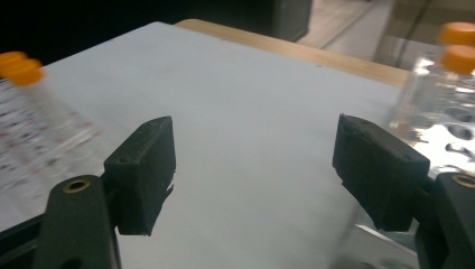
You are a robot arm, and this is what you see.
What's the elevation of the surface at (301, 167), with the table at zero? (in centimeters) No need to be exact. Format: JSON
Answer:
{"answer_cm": 0}
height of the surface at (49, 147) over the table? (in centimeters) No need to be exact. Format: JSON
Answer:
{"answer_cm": 7}
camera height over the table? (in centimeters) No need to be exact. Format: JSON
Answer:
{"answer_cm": 20}
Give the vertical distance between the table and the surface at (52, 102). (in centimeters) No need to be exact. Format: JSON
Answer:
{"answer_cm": 9}
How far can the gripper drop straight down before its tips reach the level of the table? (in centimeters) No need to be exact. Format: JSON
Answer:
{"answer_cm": 12}
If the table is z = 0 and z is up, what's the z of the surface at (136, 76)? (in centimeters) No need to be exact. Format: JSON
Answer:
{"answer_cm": 0}
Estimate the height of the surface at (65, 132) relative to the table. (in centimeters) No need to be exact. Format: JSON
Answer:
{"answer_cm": 7}
